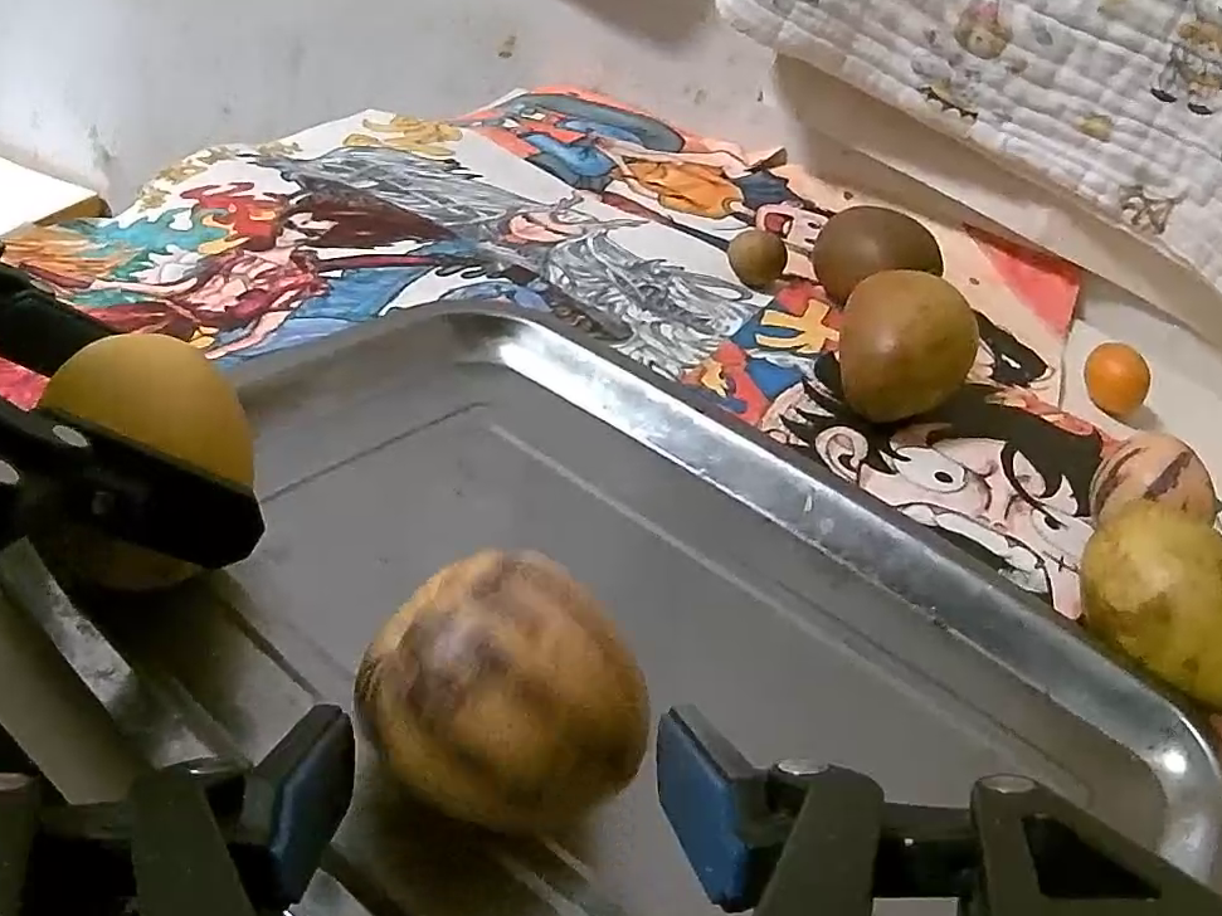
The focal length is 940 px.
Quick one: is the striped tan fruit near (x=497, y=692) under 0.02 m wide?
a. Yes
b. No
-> b.
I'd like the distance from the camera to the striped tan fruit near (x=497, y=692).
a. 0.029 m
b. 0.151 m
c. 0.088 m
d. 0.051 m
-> b.
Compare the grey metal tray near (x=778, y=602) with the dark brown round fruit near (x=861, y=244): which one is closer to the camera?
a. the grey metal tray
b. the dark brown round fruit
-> a.
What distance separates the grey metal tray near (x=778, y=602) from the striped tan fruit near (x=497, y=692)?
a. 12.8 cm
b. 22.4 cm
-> a.
